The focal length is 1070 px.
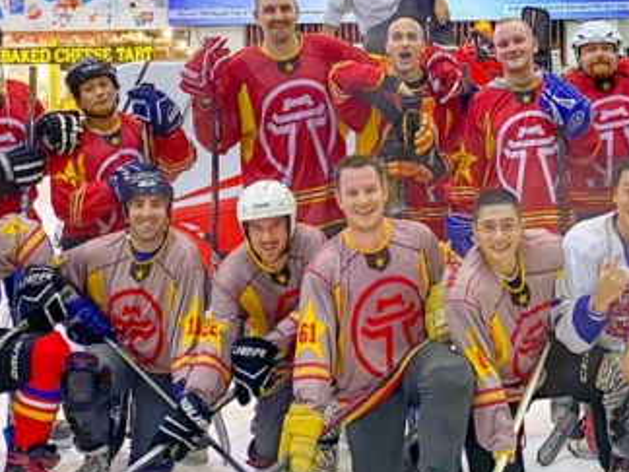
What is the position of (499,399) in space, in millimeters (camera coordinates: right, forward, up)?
(472, 2701, -410)

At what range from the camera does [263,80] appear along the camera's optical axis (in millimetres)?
3755

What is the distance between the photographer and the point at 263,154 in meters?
3.80

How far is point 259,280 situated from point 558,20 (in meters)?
11.5

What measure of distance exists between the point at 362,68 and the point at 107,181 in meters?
0.93

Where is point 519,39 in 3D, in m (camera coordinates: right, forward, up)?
(0.66, 3.38, 0.64)

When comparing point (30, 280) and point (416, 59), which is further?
point (416, 59)

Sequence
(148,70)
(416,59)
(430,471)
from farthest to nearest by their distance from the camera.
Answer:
(148,70) → (416,59) → (430,471)

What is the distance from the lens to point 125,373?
3066 millimetres

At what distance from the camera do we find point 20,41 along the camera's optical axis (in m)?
15.2

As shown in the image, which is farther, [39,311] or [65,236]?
[65,236]

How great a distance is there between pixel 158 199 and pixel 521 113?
1235mm

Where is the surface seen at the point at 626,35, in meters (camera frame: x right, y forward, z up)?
(4.25, 14.09, 2.73)

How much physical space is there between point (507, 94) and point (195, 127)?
1137 millimetres

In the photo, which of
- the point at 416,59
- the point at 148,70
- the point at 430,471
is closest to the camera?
the point at 430,471

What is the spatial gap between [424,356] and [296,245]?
0.53 meters

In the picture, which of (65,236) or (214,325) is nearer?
(214,325)

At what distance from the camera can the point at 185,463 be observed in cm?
336

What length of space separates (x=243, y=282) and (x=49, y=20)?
12.6 meters

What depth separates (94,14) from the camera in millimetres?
14692

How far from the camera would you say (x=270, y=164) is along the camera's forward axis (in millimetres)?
3802

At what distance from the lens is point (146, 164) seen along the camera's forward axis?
3341mm

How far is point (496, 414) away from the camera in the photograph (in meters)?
2.69
